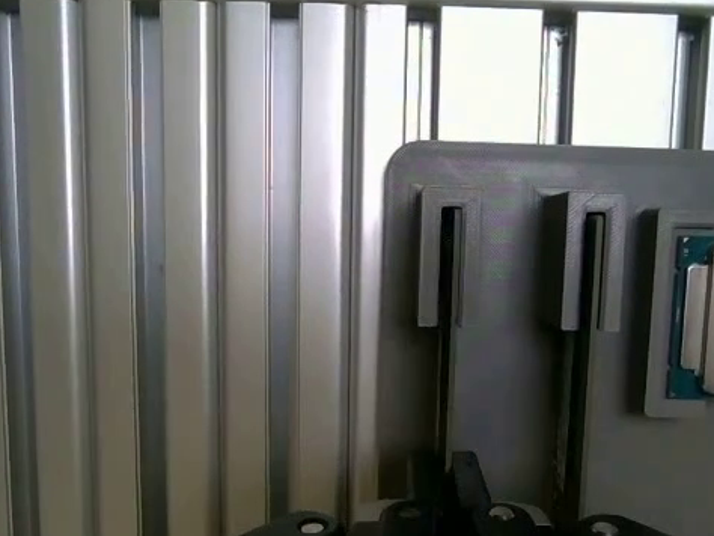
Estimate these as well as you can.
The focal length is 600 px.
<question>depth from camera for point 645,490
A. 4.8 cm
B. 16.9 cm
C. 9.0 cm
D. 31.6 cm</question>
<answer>B.</answer>
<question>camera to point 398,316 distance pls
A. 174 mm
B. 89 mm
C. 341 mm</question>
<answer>A.</answer>
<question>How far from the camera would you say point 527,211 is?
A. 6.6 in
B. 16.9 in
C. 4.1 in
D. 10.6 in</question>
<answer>A.</answer>
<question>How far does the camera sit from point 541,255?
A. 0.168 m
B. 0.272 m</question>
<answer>A.</answer>
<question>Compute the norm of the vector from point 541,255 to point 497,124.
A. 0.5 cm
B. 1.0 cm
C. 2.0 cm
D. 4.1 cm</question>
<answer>D.</answer>
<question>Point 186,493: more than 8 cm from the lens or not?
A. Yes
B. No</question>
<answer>A.</answer>
